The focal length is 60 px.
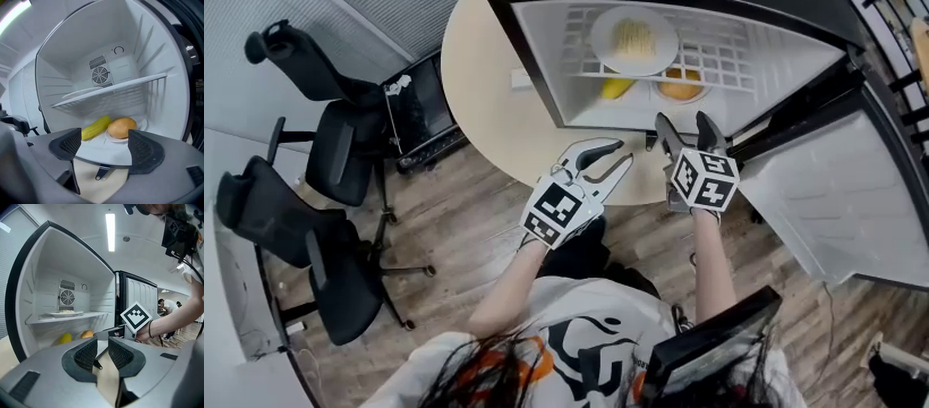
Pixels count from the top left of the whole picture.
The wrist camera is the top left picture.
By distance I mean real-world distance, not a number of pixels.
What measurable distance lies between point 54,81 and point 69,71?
0.119m

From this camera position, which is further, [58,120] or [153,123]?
[58,120]

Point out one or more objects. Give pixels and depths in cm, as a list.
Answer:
- corn cob (96, 127): 23.7 cm
- bun (122, 127): 15.4 cm

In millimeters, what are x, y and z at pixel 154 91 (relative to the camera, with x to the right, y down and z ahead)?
(143, -28, 131)

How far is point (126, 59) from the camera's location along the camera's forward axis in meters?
0.220

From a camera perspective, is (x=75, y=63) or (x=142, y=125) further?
(x=75, y=63)

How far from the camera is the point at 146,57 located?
0.113 m

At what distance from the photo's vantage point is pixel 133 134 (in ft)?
0.226

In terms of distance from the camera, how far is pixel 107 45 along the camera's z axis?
22.5 cm

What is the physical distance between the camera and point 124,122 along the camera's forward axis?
162 mm

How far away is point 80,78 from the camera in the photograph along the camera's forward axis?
0.317 m

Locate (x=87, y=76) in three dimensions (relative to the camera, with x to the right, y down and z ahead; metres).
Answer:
(-0.078, -0.139, 0.302)

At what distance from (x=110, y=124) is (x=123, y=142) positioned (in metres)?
0.070

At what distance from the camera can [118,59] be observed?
232 mm

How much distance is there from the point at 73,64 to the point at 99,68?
0.541 ft

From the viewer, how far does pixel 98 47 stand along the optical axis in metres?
0.231

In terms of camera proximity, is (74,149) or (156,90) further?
(156,90)

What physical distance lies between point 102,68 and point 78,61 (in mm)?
155
